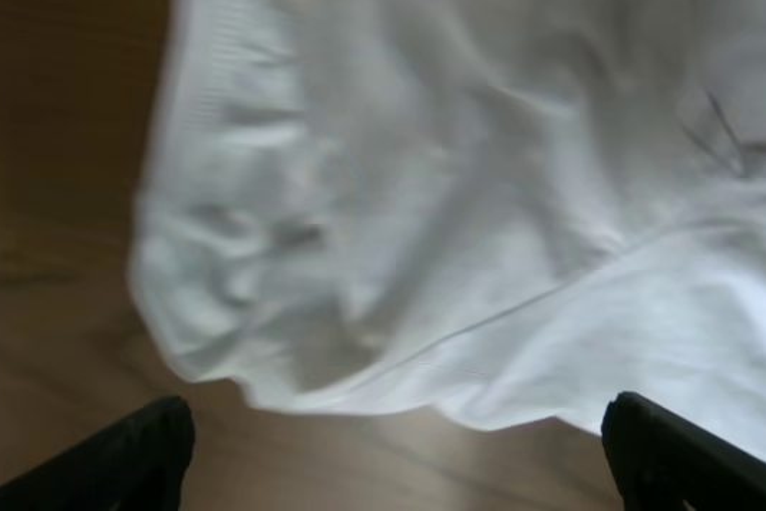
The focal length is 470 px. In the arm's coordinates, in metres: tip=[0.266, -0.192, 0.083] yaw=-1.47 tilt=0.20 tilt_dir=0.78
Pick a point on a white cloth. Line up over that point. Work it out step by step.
White cloth: pixel (497, 208)
Going straight down, the gripper lands at: (423, 291)
Offset right in the image: about 0.025 m
Offset up in the image: about 0.027 m
Image right, in the arm's axes = (cos(yaw), sin(yaw)) = (cos(-1.47), sin(-1.47)) = (0.101, -0.995)
Image up, in the arm's axes = (-sin(yaw), cos(yaw)) = (0.995, 0.101)
Move = offset right * image right + offset up * image up = 0.025 * (0.101, -0.995) + 0.027 * (0.995, 0.101) = (0.029, -0.022) m
Goal = tip + move = (0.266, -0.192) + (0.029, -0.022) = (0.295, -0.214) m
Length of the move = sqrt(0.029^2 + (-0.022)^2) = 0.036 m
Lined up already (within 0.02 m)? 0.036 >= 0.02, so no
